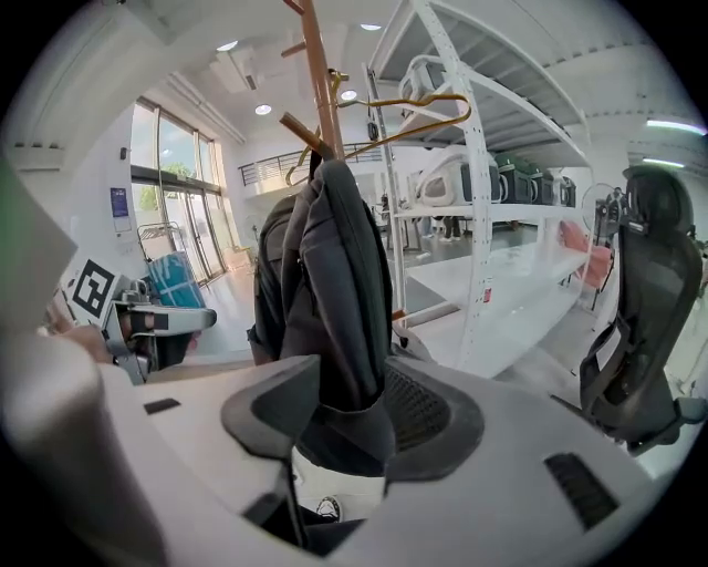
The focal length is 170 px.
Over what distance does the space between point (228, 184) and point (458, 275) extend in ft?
20.976

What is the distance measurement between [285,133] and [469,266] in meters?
6.554

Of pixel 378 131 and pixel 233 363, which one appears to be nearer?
pixel 378 131

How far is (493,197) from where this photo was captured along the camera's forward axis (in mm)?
529

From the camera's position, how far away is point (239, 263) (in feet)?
13.913

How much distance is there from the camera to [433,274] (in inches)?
35.67

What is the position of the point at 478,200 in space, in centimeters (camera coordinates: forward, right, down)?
(34.6, 31.7, -19.8)

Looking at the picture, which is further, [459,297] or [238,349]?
[238,349]

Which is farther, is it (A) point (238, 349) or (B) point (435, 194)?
(A) point (238, 349)

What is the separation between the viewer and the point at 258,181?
477.8cm

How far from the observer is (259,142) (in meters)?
4.298

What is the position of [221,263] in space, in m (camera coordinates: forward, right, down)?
(4.130, -3.884, -0.450)

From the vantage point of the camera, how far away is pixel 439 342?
1004 mm

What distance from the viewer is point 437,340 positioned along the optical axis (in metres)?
1.027

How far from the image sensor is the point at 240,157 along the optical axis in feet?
14.457

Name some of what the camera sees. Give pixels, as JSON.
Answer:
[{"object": "gold wire hanger", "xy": [409, 117]}, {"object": "backpack", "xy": [332, 288]}]

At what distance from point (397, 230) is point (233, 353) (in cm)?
144.5

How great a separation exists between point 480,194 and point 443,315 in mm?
1122
